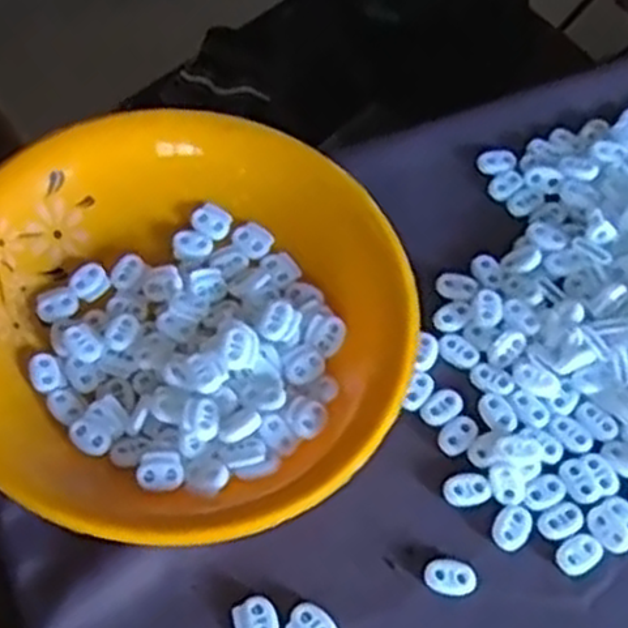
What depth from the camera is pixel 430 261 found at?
53.8 cm

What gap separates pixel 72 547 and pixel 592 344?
28.6 cm

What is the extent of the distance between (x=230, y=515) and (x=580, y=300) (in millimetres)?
230

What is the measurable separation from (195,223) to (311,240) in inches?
2.68

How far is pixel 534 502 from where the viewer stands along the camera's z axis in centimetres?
47.5

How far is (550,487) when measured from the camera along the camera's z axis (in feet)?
1.575

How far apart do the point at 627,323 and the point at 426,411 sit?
0.117 meters

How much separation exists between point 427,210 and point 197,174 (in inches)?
5.41

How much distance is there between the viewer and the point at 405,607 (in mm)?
443

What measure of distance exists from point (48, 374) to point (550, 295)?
27.3 centimetres

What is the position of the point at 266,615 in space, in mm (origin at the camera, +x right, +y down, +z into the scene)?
(-23, 139, 426)

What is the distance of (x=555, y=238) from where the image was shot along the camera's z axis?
552 millimetres

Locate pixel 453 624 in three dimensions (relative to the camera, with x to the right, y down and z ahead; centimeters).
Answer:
(6.2, 14.3, 44.1)

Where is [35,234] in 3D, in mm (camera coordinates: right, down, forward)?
(-156, -45, 503)

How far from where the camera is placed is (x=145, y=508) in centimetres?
42.6

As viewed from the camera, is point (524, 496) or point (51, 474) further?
point (524, 496)

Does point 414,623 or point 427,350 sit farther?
point 427,350

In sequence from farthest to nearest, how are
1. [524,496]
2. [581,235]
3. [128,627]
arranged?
[581,235], [524,496], [128,627]

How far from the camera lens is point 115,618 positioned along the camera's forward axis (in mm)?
415

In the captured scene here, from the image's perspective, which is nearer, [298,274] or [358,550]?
[358,550]

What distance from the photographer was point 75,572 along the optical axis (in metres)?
0.422

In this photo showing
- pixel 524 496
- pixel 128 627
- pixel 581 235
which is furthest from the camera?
pixel 581 235

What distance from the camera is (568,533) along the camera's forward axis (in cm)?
47.1
